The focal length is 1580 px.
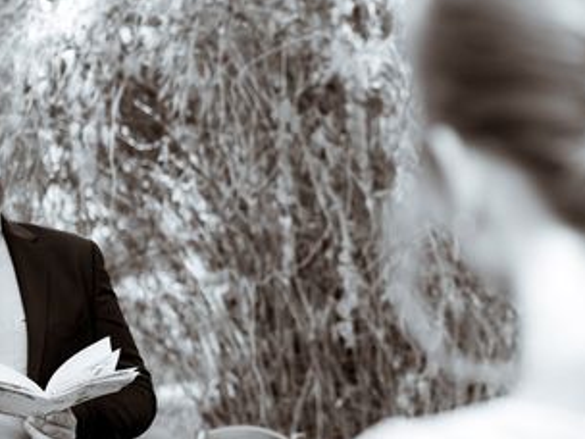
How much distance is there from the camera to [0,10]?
671cm

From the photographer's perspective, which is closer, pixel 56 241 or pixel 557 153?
pixel 557 153

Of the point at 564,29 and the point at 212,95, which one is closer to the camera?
the point at 564,29

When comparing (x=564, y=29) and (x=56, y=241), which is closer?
(x=564, y=29)

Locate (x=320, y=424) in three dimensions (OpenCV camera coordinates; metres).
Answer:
(0.12, 0.86, 6.66)

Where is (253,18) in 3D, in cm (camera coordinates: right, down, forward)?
(-16, -80, 631)

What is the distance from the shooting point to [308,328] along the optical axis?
6.59 m

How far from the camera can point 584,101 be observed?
0.77 metres

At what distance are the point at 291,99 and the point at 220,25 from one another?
42 cm

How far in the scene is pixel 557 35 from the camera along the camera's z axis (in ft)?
2.50

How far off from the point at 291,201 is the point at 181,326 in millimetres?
719

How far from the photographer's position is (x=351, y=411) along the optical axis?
6664mm

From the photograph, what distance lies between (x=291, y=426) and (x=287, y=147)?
47.2 inches

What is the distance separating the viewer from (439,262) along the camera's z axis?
5.95 metres

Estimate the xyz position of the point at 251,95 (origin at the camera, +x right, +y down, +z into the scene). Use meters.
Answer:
(-0.17, -0.50, 6.37)

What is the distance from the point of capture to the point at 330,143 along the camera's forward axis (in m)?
6.40

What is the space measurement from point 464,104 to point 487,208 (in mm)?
60

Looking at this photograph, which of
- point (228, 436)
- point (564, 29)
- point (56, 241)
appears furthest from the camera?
point (228, 436)

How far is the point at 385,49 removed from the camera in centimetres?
619

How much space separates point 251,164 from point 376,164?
512 mm

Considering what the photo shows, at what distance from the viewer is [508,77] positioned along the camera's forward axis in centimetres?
77

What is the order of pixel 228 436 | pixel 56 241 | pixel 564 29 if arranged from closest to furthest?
pixel 564 29, pixel 56 241, pixel 228 436

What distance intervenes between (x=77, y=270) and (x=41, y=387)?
326 mm
